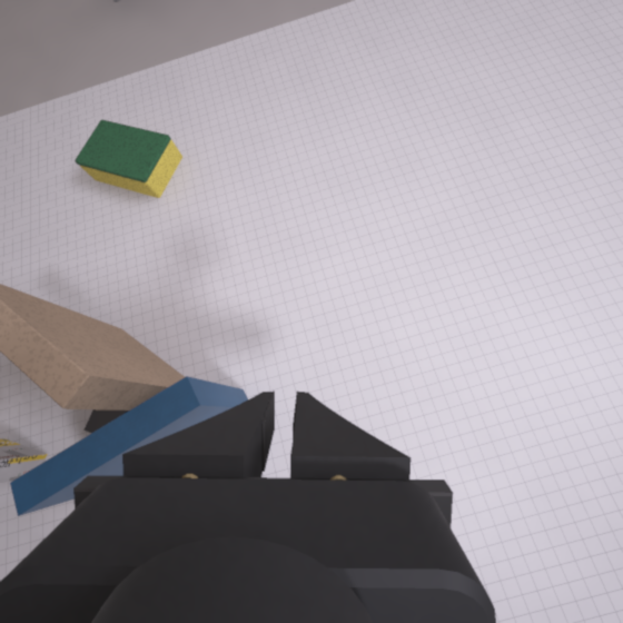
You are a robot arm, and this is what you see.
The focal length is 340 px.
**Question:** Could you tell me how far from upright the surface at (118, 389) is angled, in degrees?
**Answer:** 0 deg

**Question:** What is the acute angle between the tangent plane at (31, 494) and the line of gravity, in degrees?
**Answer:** 90 deg

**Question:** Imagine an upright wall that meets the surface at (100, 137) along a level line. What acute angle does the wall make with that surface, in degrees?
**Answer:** 90 deg

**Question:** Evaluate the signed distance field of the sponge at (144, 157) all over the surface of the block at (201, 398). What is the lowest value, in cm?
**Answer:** 25.5 centimeters

